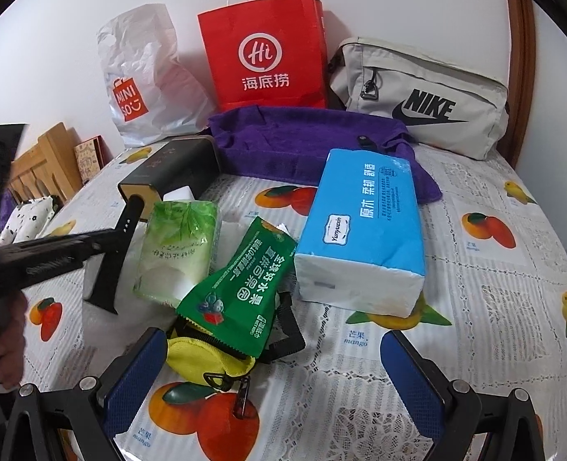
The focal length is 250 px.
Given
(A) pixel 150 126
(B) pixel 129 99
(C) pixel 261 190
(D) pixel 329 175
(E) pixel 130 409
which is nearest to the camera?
(E) pixel 130 409

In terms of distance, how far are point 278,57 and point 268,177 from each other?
27.5 cm

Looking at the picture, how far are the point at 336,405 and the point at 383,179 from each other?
178 millimetres

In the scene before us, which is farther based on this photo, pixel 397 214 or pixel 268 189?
pixel 268 189

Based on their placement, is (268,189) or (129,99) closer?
(268,189)

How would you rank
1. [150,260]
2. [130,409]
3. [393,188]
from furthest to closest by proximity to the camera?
[393,188], [150,260], [130,409]

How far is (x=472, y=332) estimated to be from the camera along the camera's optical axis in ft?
0.495

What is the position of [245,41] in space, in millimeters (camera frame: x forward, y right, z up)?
(387, -67, 369)

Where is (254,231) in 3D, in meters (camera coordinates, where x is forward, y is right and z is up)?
(0.194, -0.022, -0.001)

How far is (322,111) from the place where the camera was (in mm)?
438

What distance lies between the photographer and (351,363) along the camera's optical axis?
15.1 centimetres

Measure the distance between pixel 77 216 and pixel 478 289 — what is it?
1.888 ft

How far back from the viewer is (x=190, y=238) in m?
0.164

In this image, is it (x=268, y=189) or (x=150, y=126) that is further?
(x=150, y=126)

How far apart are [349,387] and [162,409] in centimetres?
13.3

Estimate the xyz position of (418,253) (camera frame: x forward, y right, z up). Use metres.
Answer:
(0.149, 0.088, -0.013)

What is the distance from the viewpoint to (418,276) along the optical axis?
0.140 meters

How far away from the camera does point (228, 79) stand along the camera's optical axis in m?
0.453

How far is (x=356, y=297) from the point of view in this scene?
0.565 feet

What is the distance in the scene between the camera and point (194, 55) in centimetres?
50.2

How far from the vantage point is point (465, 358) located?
13.7 cm

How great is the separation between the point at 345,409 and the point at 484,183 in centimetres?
38.0

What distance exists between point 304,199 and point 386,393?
0.218 meters
